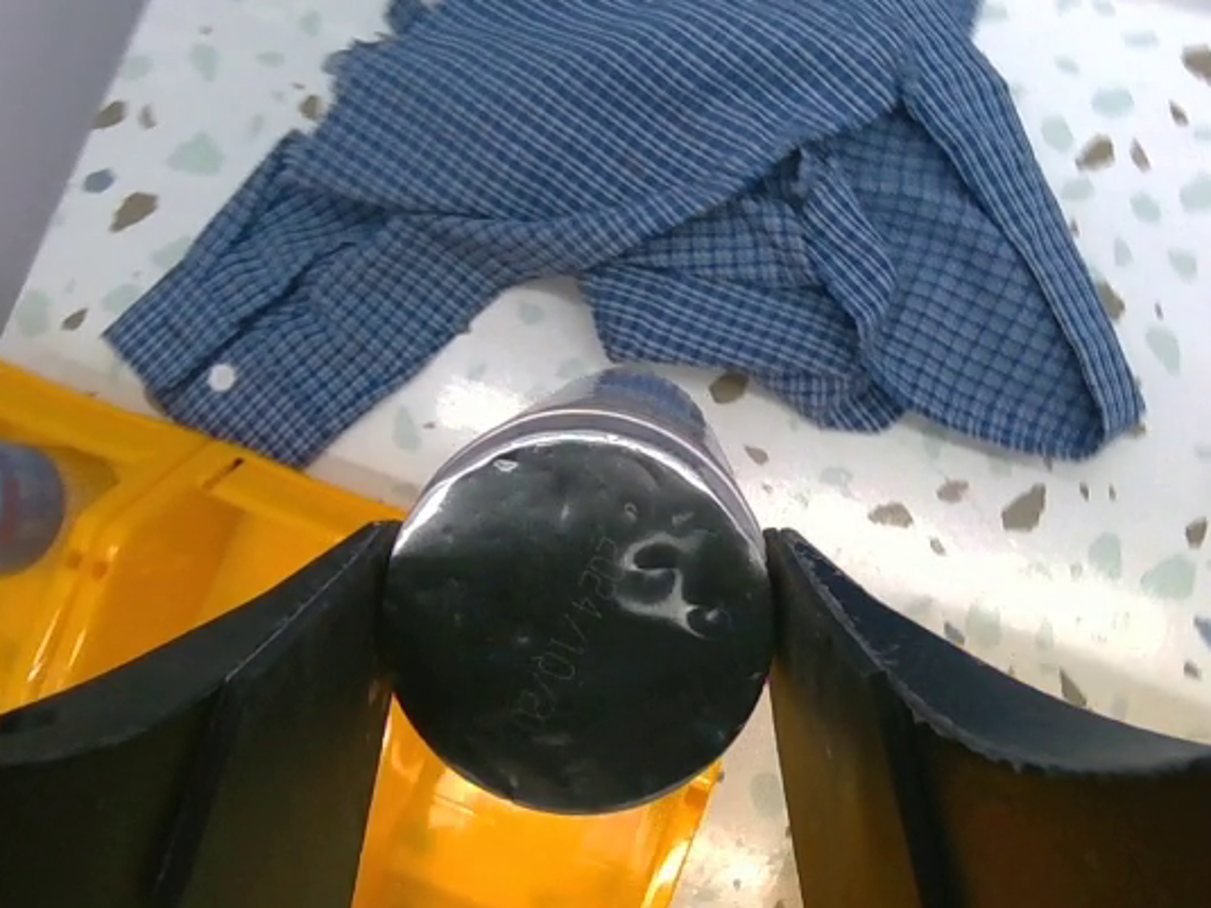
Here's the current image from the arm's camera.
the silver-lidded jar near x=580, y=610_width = 56 mm
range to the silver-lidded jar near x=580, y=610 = 123 mm
